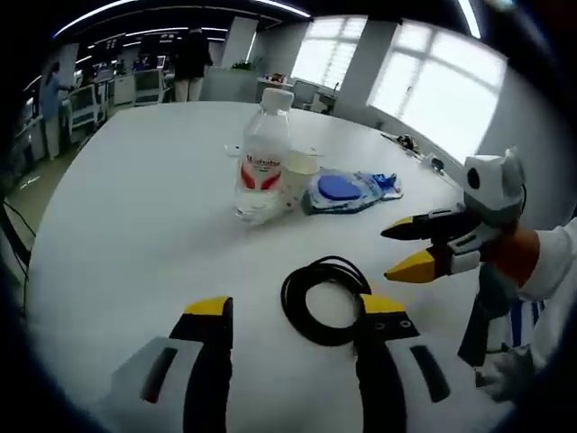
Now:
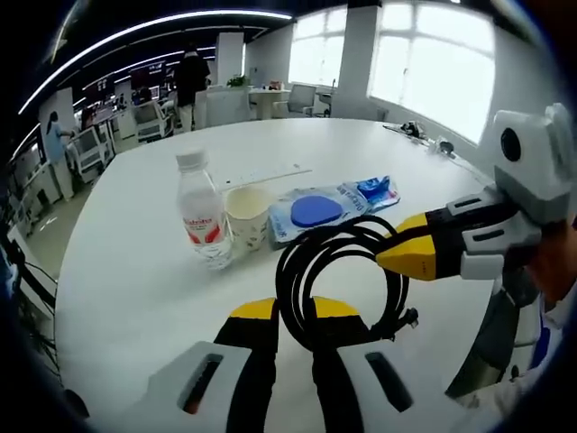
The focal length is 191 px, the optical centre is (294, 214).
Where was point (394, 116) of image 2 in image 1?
[390, 128]
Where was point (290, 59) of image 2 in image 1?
[297, 56]
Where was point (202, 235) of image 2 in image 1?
[260, 180]
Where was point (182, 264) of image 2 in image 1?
[210, 216]
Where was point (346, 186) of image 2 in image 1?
[361, 174]
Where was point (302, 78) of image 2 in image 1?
[305, 76]
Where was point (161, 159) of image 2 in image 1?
[173, 119]
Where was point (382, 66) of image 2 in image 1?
[388, 79]
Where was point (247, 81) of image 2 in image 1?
[252, 68]
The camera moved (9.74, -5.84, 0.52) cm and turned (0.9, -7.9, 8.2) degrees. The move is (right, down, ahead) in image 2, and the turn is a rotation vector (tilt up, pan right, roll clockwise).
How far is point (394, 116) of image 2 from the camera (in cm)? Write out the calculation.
Same point in image 1: (390, 128)
Lens distortion: too large to triangulate
Estimated depth ≈ 203.3 cm
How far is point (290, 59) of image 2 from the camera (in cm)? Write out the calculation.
Same point in image 1: (297, 56)
Lens distortion: too large to triangulate
Estimated depth ≈ 339.4 cm
